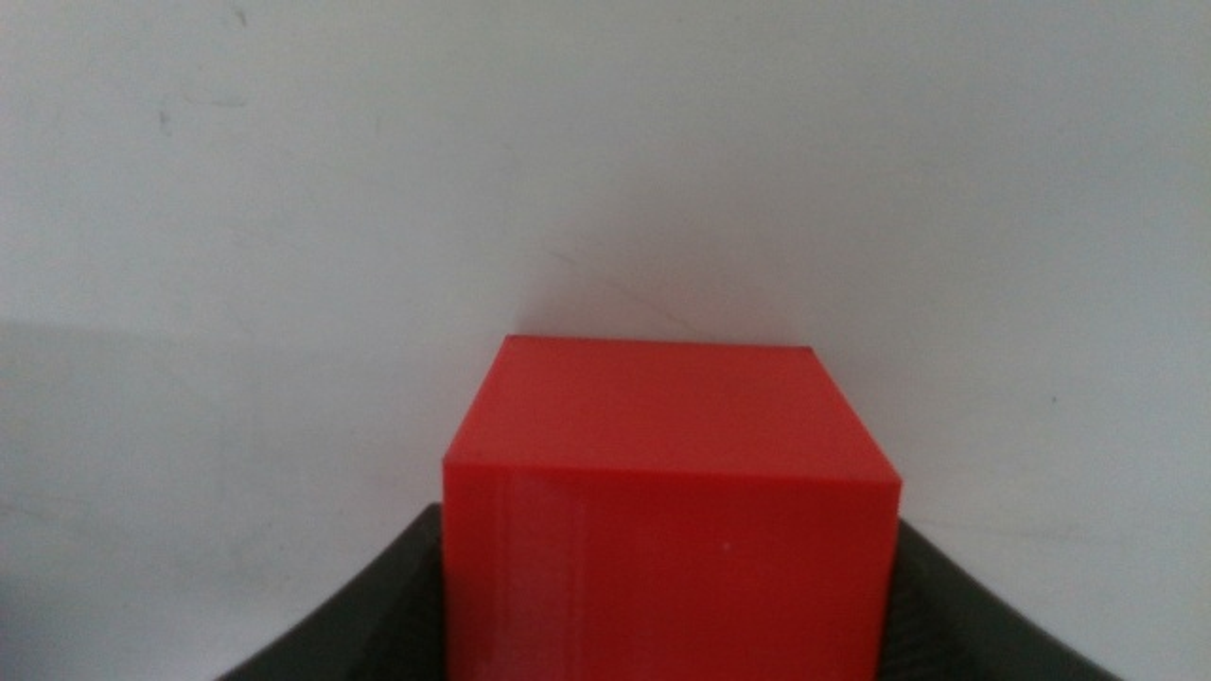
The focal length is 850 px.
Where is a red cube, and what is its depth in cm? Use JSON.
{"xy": [674, 481], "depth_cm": 9.3}
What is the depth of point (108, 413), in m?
0.146
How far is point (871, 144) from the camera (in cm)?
13.2
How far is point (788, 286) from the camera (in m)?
0.138
